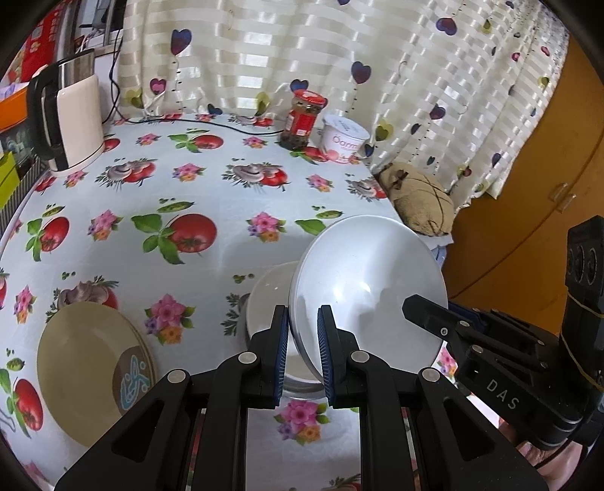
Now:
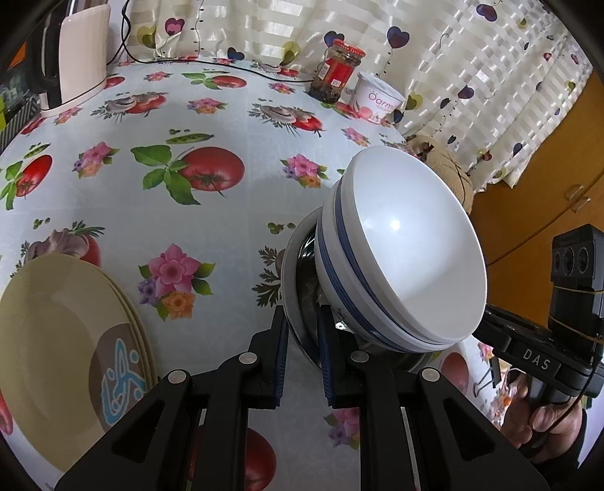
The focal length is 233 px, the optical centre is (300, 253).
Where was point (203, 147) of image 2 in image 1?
[185, 214]
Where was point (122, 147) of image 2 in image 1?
[124, 216]
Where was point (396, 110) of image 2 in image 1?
[366, 145]
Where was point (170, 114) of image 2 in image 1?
[159, 183]
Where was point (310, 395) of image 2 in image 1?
hidden
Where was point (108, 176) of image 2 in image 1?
[117, 240]
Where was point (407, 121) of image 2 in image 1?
[381, 151]
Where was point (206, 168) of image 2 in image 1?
[188, 233]
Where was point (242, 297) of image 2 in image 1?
[214, 329]
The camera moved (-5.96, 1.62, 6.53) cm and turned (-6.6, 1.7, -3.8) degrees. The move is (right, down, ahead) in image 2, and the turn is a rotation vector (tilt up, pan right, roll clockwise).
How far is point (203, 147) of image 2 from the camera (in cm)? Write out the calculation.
In image 1: (185, 214)
Lens distortion: too large to triangulate
Depth by eye ≈ 21.6 cm
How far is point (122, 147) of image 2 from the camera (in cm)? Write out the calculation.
In image 1: (124, 216)
Lens distortion: too large to triangulate
Depth by eye ≈ 17.7 cm
